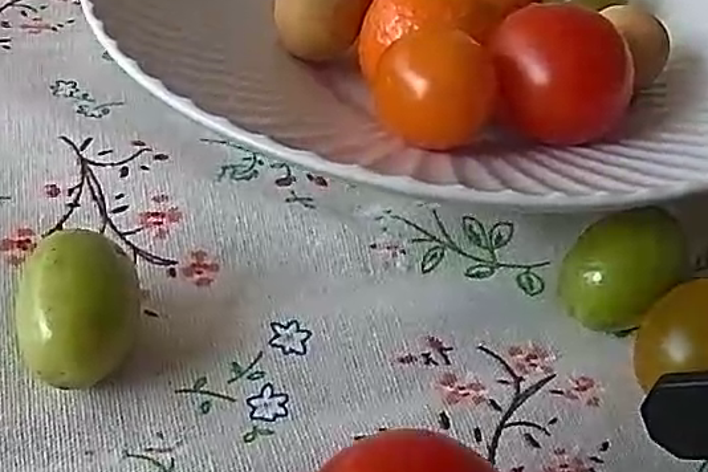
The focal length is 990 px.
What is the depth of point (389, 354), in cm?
21.7
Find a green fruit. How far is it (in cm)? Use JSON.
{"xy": [80, 301], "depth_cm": 19.1}
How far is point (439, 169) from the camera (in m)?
0.21
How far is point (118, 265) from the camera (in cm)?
20.1
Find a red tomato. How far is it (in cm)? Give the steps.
Position in the image: (566, 74)
Opposite edges: (548, 2), (580, 143)
Span in pixels = √((580 − 548)² + (143 − 2)²) = 145 px
Physical span ≈ 3.6 cm
Depth = focal length × physical span / span in pixels = 990 × 3.6 / 145 = 24.6 cm
